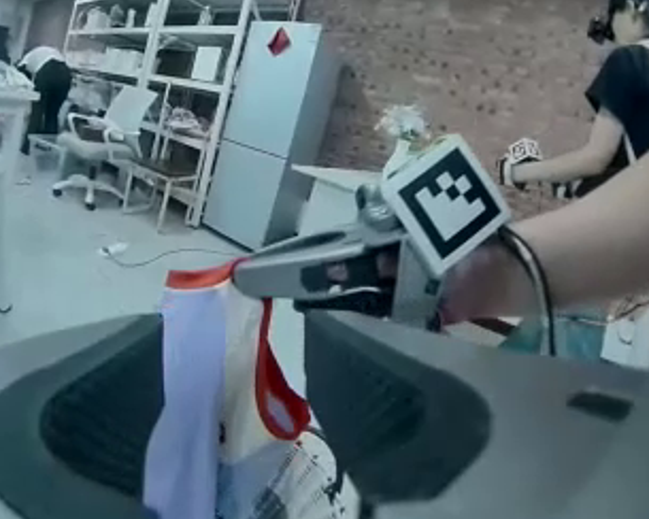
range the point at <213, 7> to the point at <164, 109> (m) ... 1.21
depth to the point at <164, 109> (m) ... 2.10
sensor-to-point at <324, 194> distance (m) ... 1.11
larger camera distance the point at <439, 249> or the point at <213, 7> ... point at <213, 7>
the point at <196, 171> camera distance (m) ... 2.09
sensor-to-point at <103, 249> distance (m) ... 1.48
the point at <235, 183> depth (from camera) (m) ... 2.07
